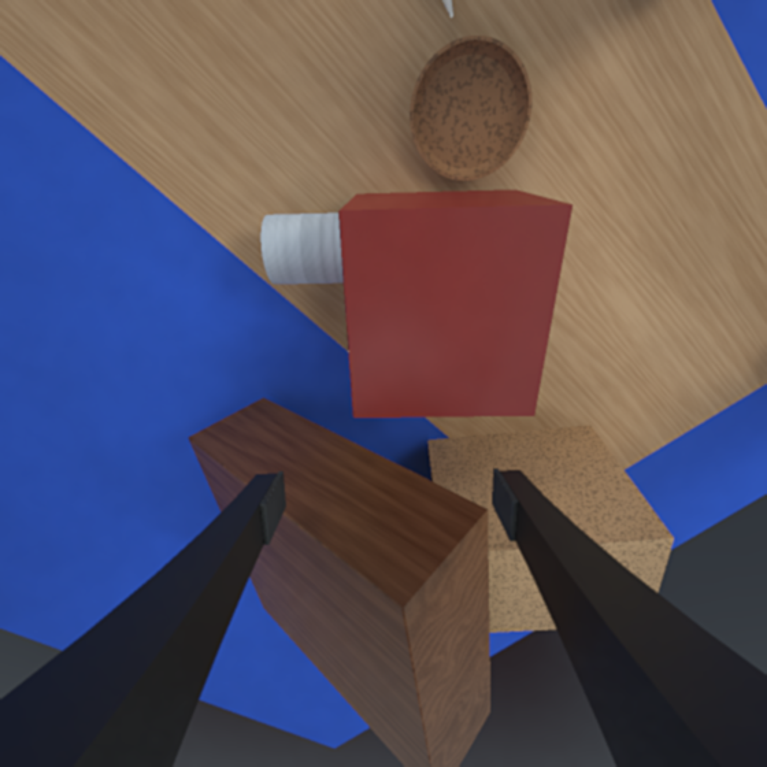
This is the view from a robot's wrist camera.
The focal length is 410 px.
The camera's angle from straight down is 29°.
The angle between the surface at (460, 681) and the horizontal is 48°.
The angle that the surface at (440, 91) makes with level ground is 0°.
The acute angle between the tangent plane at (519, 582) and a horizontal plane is 0°.
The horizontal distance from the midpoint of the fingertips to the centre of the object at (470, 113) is 4.8 inches.
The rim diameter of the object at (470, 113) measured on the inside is 1.9 inches.
